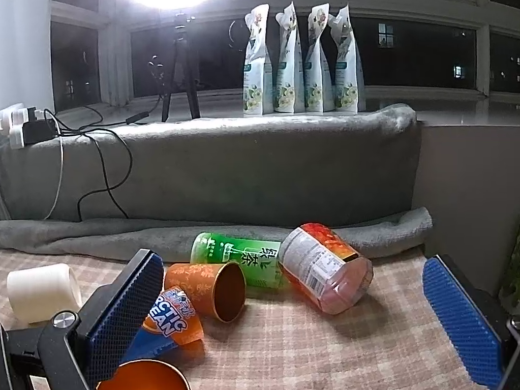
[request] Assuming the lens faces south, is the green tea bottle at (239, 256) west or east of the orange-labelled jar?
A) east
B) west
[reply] A) east
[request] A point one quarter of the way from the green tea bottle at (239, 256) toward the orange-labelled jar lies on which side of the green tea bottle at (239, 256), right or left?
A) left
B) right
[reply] B) right
